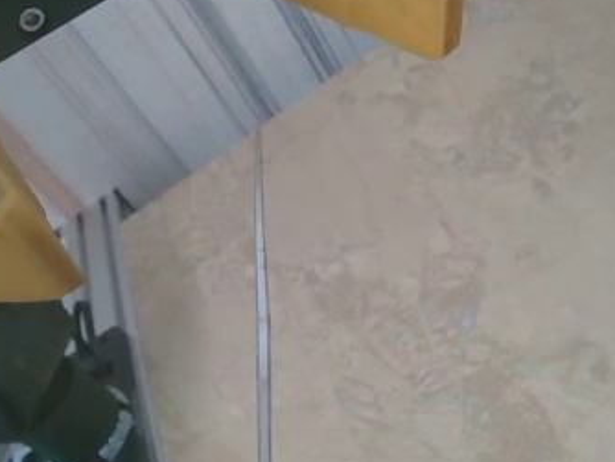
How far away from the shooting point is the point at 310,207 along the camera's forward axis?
572 mm

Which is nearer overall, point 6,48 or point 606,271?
point 6,48

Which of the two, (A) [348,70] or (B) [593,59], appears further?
(A) [348,70]

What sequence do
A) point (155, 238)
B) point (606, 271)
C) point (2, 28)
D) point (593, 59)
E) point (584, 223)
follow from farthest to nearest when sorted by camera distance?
point (155, 238) → point (593, 59) → point (584, 223) → point (606, 271) → point (2, 28)

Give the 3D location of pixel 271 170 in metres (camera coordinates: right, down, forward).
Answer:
(-0.032, -0.052, 0.634)

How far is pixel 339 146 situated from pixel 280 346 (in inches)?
7.81

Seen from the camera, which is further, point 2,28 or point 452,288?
point 452,288

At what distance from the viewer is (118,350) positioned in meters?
0.56

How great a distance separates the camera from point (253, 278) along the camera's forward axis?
54.7cm

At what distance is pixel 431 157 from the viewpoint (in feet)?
1.78

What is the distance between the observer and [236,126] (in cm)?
75.9

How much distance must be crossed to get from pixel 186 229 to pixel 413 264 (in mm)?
240

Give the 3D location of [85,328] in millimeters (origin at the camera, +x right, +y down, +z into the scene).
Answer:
(-189, 83, 604)

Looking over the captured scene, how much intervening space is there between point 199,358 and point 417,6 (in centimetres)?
44.9

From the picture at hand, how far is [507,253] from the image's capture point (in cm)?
44.6

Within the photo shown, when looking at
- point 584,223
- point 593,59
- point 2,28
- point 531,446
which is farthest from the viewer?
point 593,59

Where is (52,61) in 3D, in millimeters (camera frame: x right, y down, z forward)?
(-236, -156, 670)

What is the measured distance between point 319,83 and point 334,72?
0.02 metres

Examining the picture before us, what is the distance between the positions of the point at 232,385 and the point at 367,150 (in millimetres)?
221

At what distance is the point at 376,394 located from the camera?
418 mm

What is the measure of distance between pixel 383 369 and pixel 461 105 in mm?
234

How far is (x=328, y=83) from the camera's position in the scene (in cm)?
68.4

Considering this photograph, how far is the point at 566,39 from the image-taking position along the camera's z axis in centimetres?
55.8
